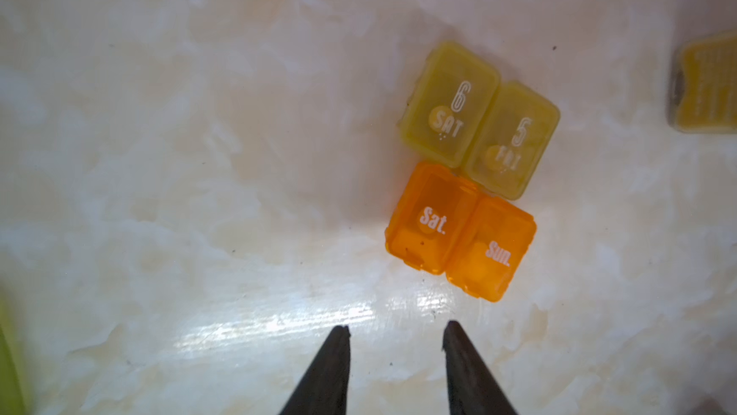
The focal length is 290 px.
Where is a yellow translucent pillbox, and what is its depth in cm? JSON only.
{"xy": [475, 117], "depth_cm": 12.0}
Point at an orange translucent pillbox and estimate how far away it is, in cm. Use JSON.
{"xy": [462, 233], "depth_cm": 12.4}
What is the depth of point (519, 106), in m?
0.122
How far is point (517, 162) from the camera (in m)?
0.125
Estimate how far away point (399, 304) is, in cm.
14.9
